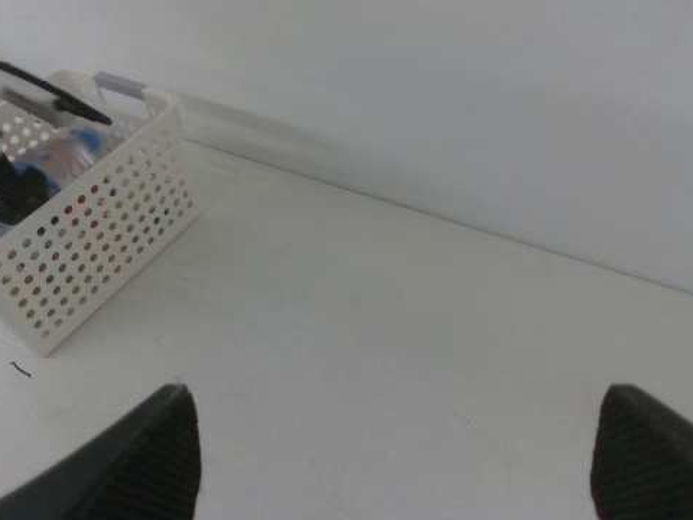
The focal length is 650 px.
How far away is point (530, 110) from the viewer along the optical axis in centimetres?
57.3

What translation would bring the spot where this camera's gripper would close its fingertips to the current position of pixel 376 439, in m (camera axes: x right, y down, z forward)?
(0.016, 0.119, 0.428)

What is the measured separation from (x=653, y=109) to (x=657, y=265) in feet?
0.56

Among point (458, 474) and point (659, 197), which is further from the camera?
point (659, 197)

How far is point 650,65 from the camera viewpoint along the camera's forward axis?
485 millimetres

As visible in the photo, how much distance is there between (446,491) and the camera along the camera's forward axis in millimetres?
508

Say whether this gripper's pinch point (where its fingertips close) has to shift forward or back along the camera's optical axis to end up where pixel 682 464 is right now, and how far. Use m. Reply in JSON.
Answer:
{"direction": "back", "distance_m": 0.031}

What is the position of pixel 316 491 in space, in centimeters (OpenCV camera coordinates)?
(-2.3, 18.3, 51.7)

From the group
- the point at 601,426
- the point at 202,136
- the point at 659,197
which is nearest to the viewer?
the point at 601,426

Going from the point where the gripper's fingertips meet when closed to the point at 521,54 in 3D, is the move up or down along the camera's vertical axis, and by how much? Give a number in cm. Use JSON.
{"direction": "up", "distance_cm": 20.1}

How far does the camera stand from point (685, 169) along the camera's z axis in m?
0.53

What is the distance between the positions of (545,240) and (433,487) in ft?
0.96

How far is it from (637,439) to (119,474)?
0.08 meters

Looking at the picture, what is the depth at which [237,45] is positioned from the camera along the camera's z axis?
0.72 m

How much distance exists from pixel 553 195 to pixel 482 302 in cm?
12.4

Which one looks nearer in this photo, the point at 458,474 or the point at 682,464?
the point at 682,464

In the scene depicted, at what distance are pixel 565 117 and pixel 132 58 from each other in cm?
56.1

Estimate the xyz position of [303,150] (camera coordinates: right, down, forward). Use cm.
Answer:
(-5.1, -13.1, 78.3)

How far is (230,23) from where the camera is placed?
0.70 m

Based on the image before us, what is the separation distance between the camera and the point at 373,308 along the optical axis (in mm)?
641

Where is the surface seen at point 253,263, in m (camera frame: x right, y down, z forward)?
(-0.098, 0.004, 0.687)

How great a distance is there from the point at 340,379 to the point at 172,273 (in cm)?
22.2

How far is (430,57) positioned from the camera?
23.18 inches

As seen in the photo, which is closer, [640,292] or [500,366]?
[500,366]

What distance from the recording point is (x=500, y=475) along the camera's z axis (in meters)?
0.51

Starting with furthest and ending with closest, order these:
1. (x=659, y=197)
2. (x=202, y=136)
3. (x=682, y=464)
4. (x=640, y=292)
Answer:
(x=202, y=136) > (x=640, y=292) > (x=659, y=197) > (x=682, y=464)

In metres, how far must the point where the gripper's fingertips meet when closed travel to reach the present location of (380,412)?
0.46
